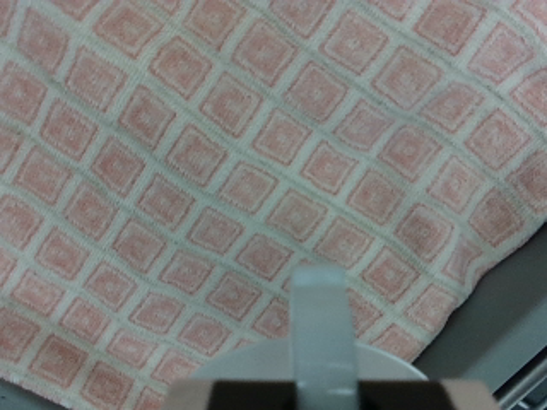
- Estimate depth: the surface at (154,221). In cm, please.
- It's roughly 20.1 cm from the lens.
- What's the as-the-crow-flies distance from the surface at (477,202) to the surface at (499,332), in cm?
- Around 4.8 cm, point to point.
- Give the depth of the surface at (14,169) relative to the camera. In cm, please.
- 20.1 cm, roughly.
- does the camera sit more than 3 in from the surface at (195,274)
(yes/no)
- Yes.
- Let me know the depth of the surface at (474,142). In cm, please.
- About 19.1 cm.
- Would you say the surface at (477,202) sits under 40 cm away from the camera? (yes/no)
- Yes.
